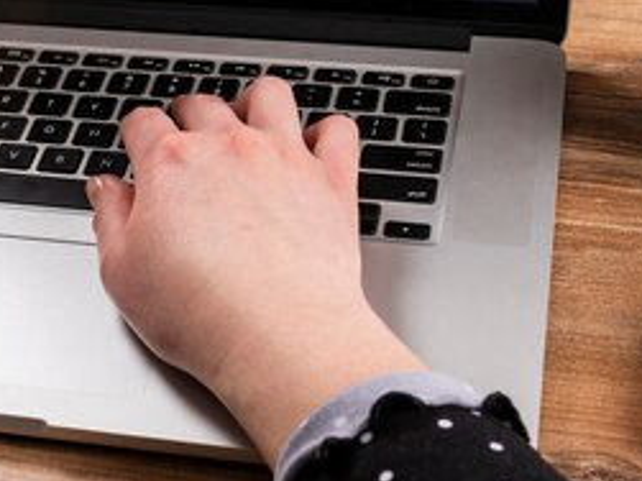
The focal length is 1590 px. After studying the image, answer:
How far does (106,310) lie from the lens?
0.73 metres

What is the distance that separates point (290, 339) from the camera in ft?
2.19

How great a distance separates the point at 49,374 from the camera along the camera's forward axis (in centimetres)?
70

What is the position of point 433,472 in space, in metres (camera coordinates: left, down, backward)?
(-0.04, 0.09, -0.61)

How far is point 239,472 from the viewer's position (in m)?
0.68

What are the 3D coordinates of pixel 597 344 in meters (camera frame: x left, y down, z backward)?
(-0.13, 0.05, -0.75)

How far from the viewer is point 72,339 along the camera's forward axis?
2.36ft

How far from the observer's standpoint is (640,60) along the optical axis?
93cm

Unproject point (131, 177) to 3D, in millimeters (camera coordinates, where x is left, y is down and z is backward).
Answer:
(96, -32, -804)

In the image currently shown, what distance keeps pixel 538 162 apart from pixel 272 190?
0.16 metres

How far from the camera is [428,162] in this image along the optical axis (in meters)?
0.82

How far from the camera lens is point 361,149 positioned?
0.82 m

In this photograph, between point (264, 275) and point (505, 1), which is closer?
point (264, 275)

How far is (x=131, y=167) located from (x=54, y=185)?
43mm

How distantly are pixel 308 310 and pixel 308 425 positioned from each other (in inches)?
2.5

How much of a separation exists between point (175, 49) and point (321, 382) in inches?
11.9

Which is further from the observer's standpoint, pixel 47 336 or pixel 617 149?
pixel 617 149

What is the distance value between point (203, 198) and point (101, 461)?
0.13 metres

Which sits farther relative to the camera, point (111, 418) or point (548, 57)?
point (548, 57)

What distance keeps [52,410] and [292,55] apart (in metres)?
0.28

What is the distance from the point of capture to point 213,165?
2.47 feet
